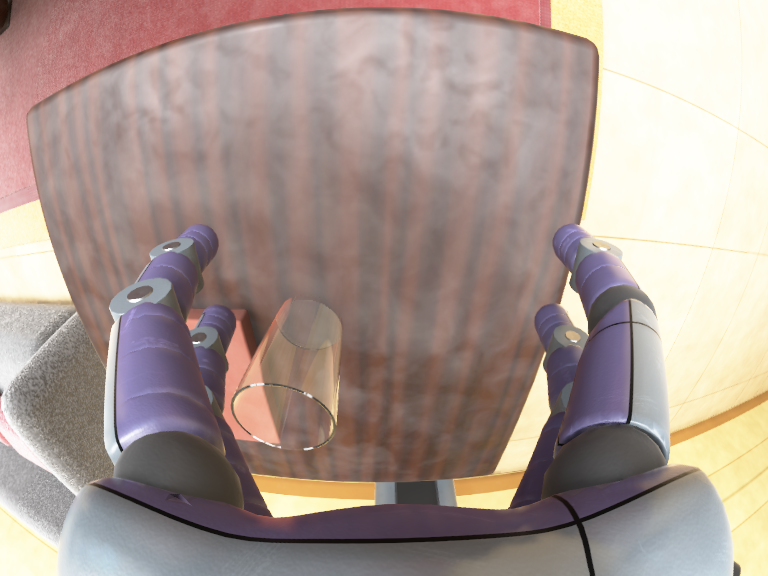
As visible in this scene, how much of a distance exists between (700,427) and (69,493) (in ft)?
12.093

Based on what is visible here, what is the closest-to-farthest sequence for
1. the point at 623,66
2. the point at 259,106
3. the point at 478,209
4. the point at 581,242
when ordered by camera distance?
the point at 581,242 → the point at 259,106 → the point at 478,209 → the point at 623,66

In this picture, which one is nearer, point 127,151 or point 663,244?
point 127,151

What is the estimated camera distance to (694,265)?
0.926 m

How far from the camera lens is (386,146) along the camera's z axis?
0.219m

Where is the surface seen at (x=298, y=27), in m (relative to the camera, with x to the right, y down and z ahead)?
(-0.058, -0.177, 0.174)

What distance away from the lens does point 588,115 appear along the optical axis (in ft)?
0.661

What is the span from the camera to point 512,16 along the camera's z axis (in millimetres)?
578

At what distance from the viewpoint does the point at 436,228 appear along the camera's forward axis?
25.0 cm

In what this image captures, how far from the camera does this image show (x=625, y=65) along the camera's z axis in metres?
0.618

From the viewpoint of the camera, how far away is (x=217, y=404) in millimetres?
108

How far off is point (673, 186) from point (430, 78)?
1.118m

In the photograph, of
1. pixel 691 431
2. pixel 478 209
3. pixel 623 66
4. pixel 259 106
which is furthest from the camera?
pixel 691 431

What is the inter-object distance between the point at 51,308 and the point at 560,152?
5.298 ft

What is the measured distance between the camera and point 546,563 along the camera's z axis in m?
0.022

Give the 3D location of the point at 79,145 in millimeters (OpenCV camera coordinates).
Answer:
(-281, -132, 198)

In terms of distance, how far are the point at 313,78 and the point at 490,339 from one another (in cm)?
26.6

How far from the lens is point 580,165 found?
222 millimetres

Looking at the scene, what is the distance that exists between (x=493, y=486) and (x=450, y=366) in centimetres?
156.9

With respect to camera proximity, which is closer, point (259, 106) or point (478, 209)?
point (259, 106)

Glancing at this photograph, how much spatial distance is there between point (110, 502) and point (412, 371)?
309 mm

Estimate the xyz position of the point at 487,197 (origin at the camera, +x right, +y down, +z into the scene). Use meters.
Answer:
(0.078, -0.068, 0.237)
